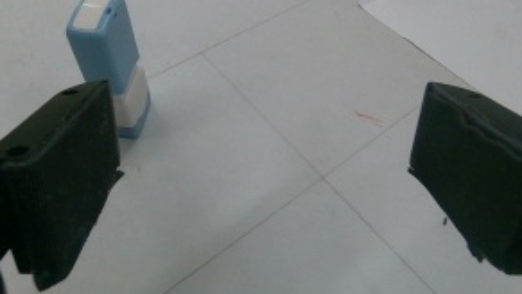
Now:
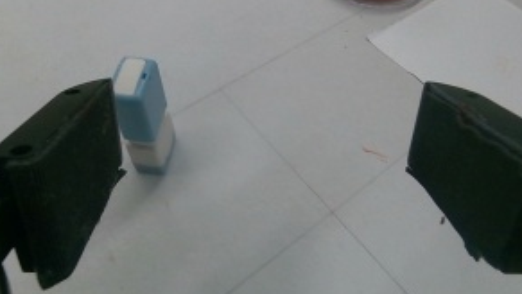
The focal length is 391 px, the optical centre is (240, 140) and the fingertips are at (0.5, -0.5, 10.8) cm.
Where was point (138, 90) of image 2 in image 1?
[101, 26]
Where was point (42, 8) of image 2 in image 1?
out of view
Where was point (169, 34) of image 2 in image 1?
out of view
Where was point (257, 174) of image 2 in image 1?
[240, 138]
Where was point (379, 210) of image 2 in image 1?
[374, 176]
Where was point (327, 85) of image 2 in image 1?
[317, 50]
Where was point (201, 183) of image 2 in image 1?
[178, 148]
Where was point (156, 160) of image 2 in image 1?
[127, 119]
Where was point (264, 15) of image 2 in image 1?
out of view
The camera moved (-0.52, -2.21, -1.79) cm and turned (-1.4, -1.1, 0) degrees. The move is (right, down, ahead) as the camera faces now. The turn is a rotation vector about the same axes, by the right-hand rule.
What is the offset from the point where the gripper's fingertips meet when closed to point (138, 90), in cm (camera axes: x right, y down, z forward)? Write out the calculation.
Same point in image 1: (101, 26)
Lens distortion: small
Without the rotation = (101, 26) rotated by (1.4, 1.1, 0) degrees = (108, 16)
Parallax in y = 16 − 90 = -74 px
Pixels from centre = 16 − 140 = -124 px
Depth = (focal length × move down − pixels from centre × move ahead) ÷ parallax = (391 × (-2.21) − (-124) × (-1.79)) ÷ (-74) = (-864.11 − 221.96) ÷ (-74) = -1086.07 ÷ (-74) = 14.7 cm
Right of the camera = (x − centre x) × depth ÷ focal length = (138 − 240) × 14.7 ÷ 391 = -3.8 cm
Down from the camera = (y − centre y) × depth ÷ focal length = (90 − 140) × 14.7 ÷ 391 = -1.9 cm
From the fingertips = (right, down, depth) − fingertips = (-3.8, -1.9, 14.7) − (0.5, -0.5, 10.8) = (-4.3, -1.4, 3.9) cm
Would closing now pinch that exact spot? no
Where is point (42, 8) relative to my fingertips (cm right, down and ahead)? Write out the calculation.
Same point in image 1: out of view, so can't triangulate
Estimated depth ≈ 25.3 cm
Right of the camera ≈ -13.0 cm
Down from the camera ≈ -8.6 cm
From the fingertips = (right, down, depth) − fingertips = (-13.0, -8.6, 25.3) − (0.5, -0.5, 10.8) = (-13.5, -8.1, 14.5) cm
Would closing now pinch that exact spot? no
